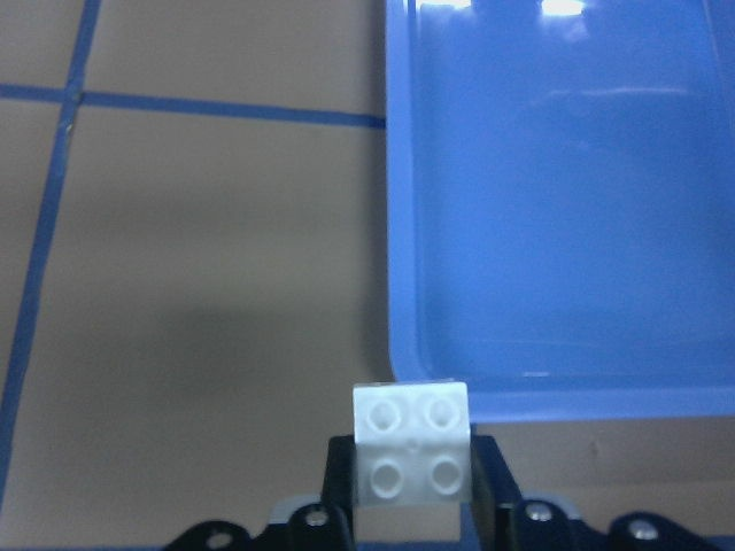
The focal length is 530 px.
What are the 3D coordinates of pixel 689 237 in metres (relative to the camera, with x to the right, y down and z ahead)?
(0.204, -0.024, 0.341)

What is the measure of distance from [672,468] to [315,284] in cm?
22.8

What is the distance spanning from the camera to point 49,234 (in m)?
0.300

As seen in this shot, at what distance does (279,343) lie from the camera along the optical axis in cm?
29.7

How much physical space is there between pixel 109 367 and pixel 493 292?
22.0 cm

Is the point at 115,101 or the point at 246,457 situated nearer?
the point at 246,457

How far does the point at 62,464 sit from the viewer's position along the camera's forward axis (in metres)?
0.272

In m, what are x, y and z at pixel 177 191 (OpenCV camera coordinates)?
(-0.115, -0.049, 0.314)

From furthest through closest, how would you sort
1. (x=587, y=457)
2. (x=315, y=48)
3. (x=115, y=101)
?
(x=315, y=48), (x=115, y=101), (x=587, y=457)

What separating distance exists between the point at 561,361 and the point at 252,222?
199 millimetres

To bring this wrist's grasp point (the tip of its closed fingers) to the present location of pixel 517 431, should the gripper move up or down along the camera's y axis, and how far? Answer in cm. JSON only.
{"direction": "down", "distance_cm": 2.9}

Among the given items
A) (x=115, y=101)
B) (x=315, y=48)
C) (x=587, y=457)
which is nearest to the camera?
(x=587, y=457)

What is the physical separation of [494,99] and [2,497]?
1.186 feet

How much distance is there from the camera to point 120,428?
0.916ft

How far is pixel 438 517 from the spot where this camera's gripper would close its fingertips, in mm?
142

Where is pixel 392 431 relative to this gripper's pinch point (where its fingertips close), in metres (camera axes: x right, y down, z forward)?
(-0.006, -0.014, -0.010)

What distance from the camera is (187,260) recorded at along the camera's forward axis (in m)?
0.304

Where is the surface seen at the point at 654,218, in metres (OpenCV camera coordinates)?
(0.181, -0.036, 0.342)

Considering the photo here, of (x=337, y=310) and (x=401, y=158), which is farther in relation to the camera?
(x=401, y=158)

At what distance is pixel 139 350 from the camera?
0.290m

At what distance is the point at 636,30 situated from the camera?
37.8cm

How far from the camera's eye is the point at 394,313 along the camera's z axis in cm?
30.6

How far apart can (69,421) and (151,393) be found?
0.043 m

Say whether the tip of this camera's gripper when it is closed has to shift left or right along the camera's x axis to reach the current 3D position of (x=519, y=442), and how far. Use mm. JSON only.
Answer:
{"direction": "right", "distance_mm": 70}

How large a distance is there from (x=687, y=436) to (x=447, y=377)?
5.65 inches

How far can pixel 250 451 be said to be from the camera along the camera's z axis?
0.928ft
